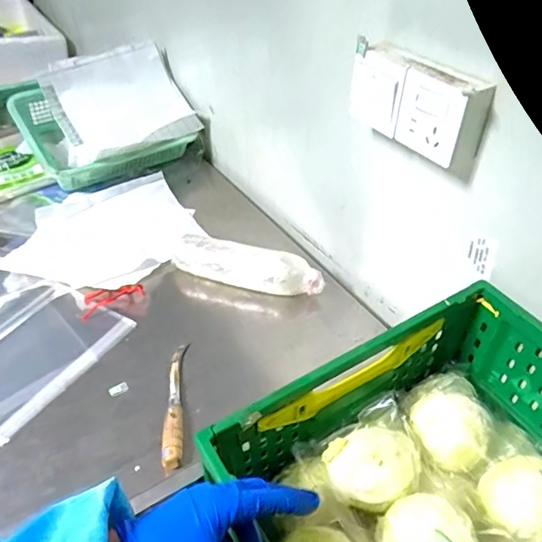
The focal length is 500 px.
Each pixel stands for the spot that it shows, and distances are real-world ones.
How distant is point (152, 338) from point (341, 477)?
1.270 ft

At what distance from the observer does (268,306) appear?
85.4cm

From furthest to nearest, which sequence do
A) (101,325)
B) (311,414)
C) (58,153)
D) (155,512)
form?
(58,153)
(101,325)
(311,414)
(155,512)

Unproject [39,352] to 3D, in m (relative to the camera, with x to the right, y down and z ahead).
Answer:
(-0.347, 0.122, 0.751)

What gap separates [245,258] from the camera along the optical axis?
84.4 cm

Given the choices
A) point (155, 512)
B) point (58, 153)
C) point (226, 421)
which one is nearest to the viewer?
point (155, 512)

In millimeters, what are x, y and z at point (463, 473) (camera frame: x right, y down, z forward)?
(214, 225, 557)

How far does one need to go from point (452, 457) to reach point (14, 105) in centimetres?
106.2

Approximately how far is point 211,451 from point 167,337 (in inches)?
12.81

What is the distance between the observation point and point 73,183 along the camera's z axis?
3.445ft

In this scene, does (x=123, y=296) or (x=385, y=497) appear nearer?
(x=385, y=497)

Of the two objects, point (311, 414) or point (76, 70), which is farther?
point (76, 70)

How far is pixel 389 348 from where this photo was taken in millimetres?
579

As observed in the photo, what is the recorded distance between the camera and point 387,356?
1.937 ft

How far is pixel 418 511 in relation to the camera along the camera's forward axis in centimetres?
48.0

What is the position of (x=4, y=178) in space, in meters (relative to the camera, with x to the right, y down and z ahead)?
(-0.562, -0.196, 1.060)

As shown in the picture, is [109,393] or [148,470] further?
[109,393]

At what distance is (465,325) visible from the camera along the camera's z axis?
65.3cm

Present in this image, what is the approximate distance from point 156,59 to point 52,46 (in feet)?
2.497

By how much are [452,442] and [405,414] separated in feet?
0.206

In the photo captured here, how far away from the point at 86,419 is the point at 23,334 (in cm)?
19.7

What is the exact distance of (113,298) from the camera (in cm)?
83.8

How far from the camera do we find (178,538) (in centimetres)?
33.3
